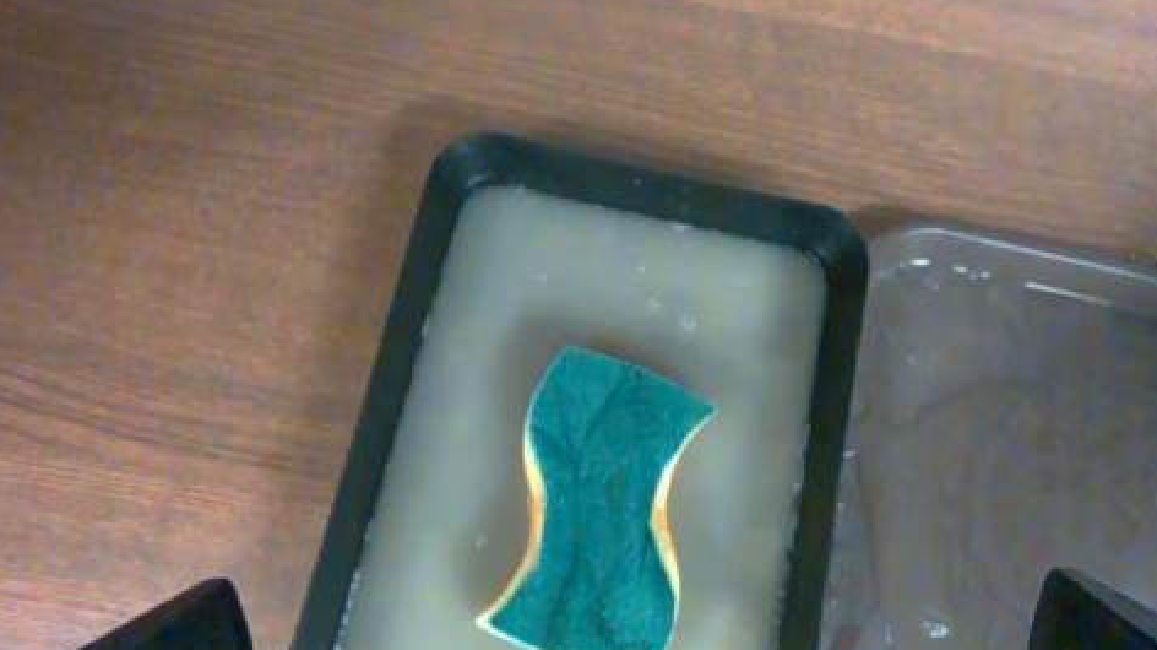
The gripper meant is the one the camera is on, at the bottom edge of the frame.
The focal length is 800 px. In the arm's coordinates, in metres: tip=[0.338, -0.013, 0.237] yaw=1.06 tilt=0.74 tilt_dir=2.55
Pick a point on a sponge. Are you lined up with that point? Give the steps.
Sponge: at (599, 511)
Spot straight below the gripper: (597, 584)
Error right in the image ~ 0.000 m
Error up in the image ~ 0.026 m
Image right, in the arm's axes = (cos(yaw), sin(yaw)) = (cos(1.06), sin(1.06)) = (0.489, 0.872)
Image up, in the arm's axes = (-sin(yaw), cos(yaw)) = (-0.872, 0.489)
Move = error right * image right + error up * image up = 0.000 * (0.489, 0.872) + 0.026 * (-0.872, 0.489) = (-0.023, 0.013) m
Goal = tip + move = (0.338, -0.013) + (-0.023, 0.013) = (0.315, 0.000) m
Distance to move = sqrt((-0.023)**2 + 0.013**2) = 0.026 m
Lined up (within 0.02 m)? 0.026 >= 0.02, so no
